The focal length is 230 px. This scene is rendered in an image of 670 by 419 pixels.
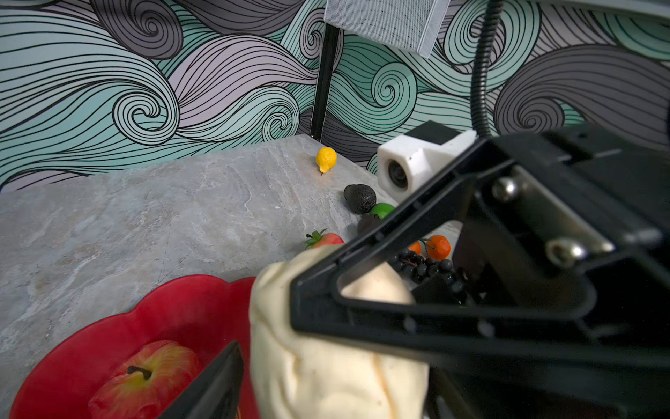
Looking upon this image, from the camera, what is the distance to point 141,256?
0.33m

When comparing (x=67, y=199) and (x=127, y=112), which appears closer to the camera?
(x=67, y=199)

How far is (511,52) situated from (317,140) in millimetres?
504

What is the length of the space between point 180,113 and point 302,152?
0.979ft

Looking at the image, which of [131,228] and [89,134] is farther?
[89,134]

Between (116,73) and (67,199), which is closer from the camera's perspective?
(67,199)

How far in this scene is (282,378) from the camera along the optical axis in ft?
0.20

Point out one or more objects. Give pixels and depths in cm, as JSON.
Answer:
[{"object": "pear", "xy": [326, 366], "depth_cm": 6.1}]

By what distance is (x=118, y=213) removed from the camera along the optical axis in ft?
1.23

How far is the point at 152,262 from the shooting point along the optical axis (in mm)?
323

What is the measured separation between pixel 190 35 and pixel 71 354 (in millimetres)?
521

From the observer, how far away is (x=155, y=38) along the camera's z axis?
429 millimetres

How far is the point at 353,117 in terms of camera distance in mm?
735

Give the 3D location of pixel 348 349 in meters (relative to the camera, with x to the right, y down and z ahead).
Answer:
(0.005, 0.033, 0.062)

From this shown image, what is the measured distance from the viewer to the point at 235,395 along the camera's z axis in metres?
0.09

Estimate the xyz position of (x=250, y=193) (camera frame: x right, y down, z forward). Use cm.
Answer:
(-16.3, -4.2, 48.3)

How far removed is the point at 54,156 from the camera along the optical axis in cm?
40.3

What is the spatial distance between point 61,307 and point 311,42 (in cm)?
72.3
